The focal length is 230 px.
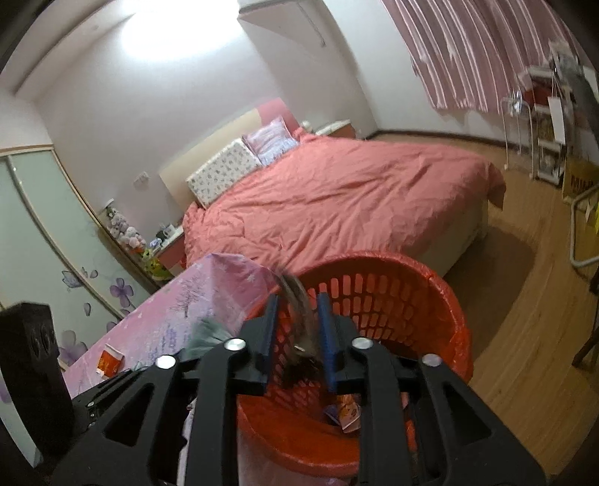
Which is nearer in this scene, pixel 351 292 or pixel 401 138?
pixel 351 292

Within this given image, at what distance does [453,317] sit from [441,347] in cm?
4.4

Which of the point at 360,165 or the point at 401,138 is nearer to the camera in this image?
the point at 360,165

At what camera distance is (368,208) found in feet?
2.600

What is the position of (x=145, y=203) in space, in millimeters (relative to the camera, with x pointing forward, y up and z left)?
(1965, 407, 1569)

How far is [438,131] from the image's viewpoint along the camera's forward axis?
194.0 centimetres

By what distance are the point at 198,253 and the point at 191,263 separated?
69mm

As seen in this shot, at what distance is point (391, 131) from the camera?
100.49 inches

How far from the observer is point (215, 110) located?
1928 millimetres

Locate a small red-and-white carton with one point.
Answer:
(109, 365)

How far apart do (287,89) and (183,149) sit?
4.159ft

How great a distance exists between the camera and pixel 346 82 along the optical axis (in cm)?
231.0

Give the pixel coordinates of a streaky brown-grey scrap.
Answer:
[303, 322]

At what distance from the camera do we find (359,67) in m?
2.155

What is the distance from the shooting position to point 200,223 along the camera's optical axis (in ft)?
5.424

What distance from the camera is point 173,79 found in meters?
1.615

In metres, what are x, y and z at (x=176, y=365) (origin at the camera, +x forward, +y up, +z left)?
(0.062, -0.041, 0.041)

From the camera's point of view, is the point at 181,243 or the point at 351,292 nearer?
the point at 351,292

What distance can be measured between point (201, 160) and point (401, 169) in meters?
1.824
